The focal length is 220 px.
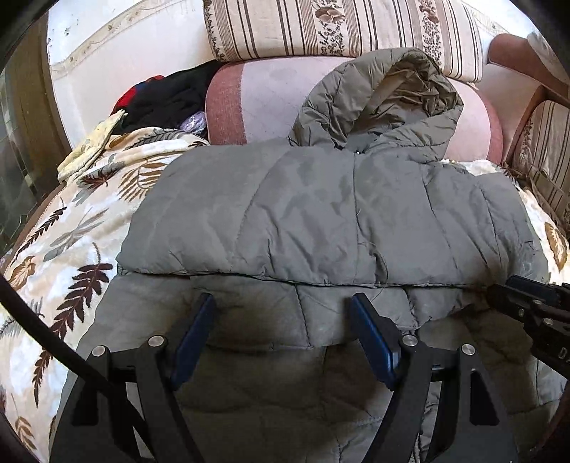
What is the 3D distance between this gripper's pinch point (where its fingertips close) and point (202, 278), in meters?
0.053

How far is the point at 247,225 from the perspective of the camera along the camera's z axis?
0.443ft

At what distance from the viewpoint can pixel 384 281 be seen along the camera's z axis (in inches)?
4.70

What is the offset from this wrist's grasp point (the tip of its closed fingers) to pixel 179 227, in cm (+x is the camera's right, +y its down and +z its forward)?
(-7.3, -4.3, 1.0)

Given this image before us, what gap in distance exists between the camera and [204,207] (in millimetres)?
149

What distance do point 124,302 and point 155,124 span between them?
49.5 centimetres

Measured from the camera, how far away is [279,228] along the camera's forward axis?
5.18 inches

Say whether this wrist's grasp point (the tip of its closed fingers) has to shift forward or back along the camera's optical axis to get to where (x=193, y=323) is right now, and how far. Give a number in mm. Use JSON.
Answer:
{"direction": "back", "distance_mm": 45}

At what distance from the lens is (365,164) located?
19.7cm

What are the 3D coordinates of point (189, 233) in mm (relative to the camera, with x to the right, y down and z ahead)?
(-62, -3, 136)

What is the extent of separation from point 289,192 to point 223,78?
0.427 meters

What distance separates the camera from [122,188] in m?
0.325

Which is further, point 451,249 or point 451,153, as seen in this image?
point 451,153

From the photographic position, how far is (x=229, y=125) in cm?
41.4

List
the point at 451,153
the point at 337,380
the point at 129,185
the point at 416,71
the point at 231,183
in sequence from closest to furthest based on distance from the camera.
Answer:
the point at 337,380, the point at 231,183, the point at 416,71, the point at 129,185, the point at 451,153

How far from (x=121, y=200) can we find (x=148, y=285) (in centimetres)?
25.6

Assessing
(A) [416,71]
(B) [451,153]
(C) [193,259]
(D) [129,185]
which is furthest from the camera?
(B) [451,153]

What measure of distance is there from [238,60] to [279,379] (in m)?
0.575

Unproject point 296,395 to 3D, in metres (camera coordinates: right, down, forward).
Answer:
(0.007, 0.088, 0.101)

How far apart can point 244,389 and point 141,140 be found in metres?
0.549

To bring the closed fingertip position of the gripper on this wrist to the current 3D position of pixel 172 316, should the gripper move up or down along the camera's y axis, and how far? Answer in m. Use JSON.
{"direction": "down", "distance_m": 0.020}

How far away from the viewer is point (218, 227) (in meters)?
0.136

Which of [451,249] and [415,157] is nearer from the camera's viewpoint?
[451,249]

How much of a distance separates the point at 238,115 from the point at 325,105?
21.4 cm

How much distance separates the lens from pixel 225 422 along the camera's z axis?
87mm

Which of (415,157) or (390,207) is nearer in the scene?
(390,207)

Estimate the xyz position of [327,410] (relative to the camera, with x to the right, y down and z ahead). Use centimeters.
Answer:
(2.5, 9.6, 9.3)
